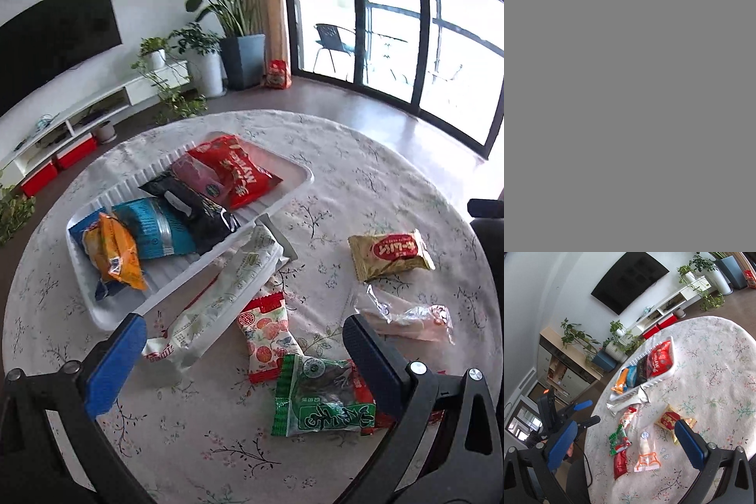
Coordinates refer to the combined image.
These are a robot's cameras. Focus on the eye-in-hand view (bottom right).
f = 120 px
Any idea how far the spot at pixel x=588, y=393 is from the red packet at x=620, y=462?
[A] 139.8 in
[B] 75.8 in
[C] 22.3 in
[D] 41.1 in
Answer: [A]
depth check: the red packet at x=620, y=462 beyond the spot at pixel x=691, y=350?
[A] No
[B] Yes
Answer: [A]
Depth to the spot at pixel x=624, y=407, please.
[A] 7.2 in
[B] 12.9 in
Answer: [B]
Say whether the spot at pixel x=588, y=393 sits closer to the lens than the spot at pixel x=612, y=347 does.
[A] Yes
[B] No
Answer: [B]
